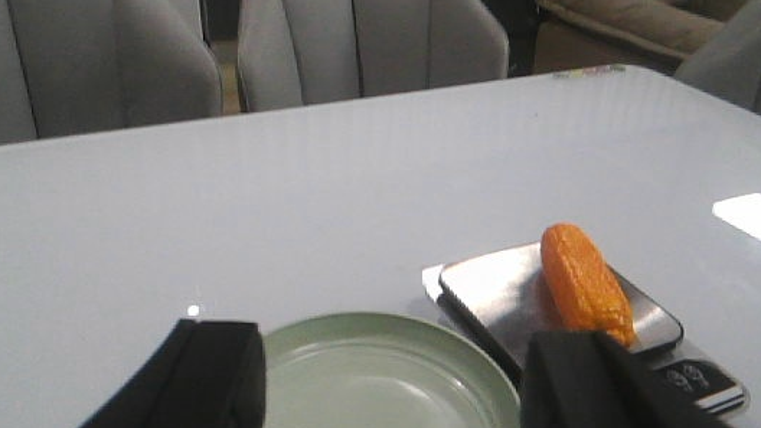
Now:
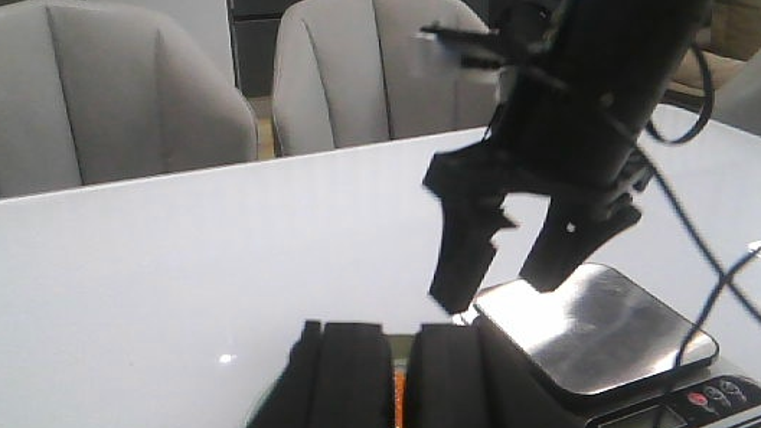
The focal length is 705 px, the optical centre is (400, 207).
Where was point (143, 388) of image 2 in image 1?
[95, 361]
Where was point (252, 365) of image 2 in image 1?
hidden
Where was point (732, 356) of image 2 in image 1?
[696, 339]
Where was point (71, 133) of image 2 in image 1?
[24, 79]
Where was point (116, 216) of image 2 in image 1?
[69, 173]
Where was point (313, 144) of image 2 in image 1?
[280, 98]
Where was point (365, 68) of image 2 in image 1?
[335, 18]
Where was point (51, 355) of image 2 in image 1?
out of view
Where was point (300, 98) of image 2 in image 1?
[267, 49]
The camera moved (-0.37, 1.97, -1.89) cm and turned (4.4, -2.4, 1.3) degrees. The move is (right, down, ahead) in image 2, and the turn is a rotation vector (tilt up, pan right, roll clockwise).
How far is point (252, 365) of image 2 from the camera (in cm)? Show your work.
In image 1: hidden, so can't triangulate
Depth ≈ 53.9 cm
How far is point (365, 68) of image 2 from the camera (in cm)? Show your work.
In image 1: (335, 18)
Lens distortion: small
With the camera's turn undone = (335, 18) rotated by (-4.4, 2.4, -1.3) degrees = (362, 77)
Disparity in y = 77 − 68 = 9 px, too small to triangulate
Depth ≈ 126.1 cm
